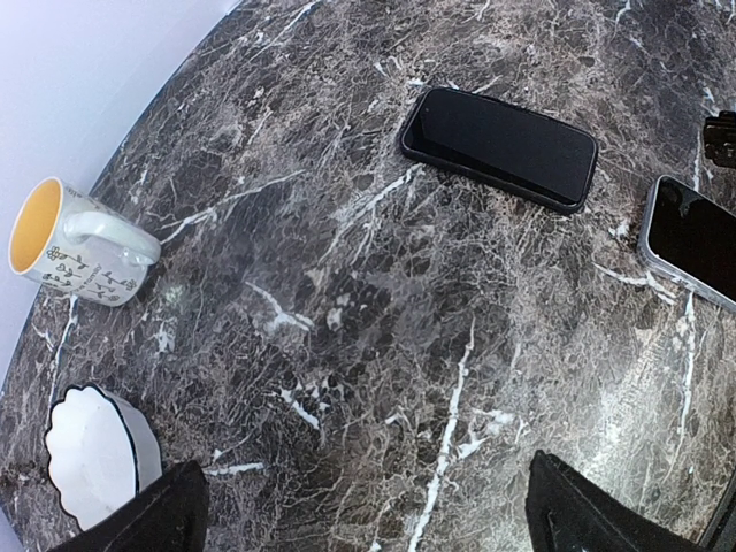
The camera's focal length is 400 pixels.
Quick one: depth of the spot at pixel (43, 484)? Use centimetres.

Estimated at 31.3 cm.

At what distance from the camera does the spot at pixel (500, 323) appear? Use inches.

The depth is 9.9 in.

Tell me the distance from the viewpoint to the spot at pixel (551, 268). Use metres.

Depth: 0.252 m.

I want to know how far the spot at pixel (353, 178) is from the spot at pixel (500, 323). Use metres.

About 0.160 m, straight-line.

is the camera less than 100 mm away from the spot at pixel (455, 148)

No.

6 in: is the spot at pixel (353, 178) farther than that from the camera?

Yes.

